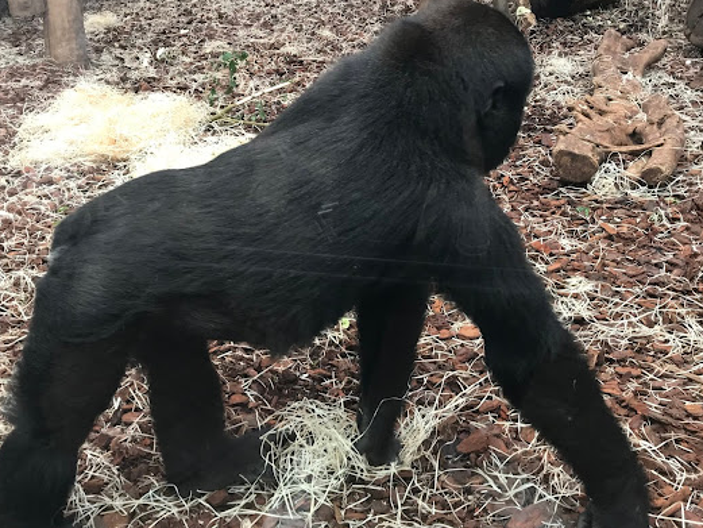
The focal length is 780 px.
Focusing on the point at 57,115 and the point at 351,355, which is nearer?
the point at 351,355

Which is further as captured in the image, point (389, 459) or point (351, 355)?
point (351, 355)

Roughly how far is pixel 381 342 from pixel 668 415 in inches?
44.4

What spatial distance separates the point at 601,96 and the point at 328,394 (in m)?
3.05

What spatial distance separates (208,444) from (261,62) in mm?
4312

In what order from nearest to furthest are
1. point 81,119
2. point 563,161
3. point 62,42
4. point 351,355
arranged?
1. point 351,355
2. point 563,161
3. point 81,119
4. point 62,42

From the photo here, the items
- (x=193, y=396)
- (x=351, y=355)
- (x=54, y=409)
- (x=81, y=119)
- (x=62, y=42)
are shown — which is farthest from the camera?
(x=62, y=42)

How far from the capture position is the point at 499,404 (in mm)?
2978

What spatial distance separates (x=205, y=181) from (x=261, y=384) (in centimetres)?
129

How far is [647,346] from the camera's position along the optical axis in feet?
10.6

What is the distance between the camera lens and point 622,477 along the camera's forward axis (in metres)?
2.34

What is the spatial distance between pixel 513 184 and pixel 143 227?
2873mm

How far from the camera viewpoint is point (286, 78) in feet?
19.2

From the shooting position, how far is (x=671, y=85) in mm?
5587

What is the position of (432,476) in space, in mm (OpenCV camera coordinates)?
(283, 742, 2709)

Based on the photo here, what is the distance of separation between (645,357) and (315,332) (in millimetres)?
1672

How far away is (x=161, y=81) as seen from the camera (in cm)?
594

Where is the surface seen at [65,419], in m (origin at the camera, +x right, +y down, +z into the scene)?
(-0.76, 0.41, 2.04)

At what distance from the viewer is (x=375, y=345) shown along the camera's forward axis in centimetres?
270

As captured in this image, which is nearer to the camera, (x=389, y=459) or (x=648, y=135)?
(x=389, y=459)

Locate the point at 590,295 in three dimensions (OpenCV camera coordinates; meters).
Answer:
(1.08, 0.14, 3.54)

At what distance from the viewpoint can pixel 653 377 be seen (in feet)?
10.1

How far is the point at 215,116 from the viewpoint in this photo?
519cm
